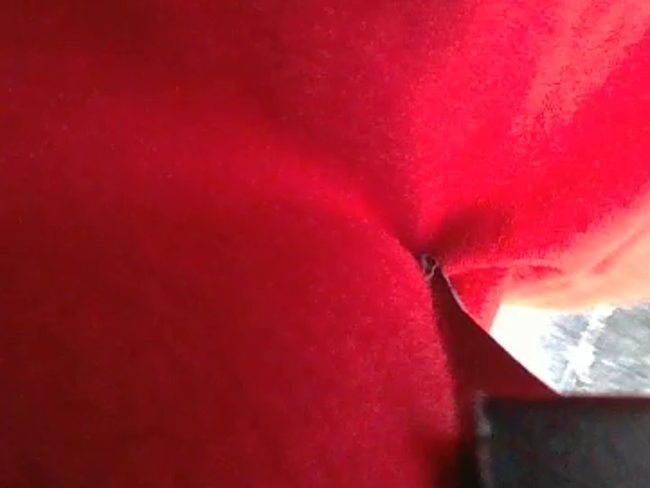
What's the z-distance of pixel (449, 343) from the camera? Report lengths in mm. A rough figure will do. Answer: The camera is 97 mm from pixel (449, 343).
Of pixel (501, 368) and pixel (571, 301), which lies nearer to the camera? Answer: That's pixel (501, 368).
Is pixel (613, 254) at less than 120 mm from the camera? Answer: No
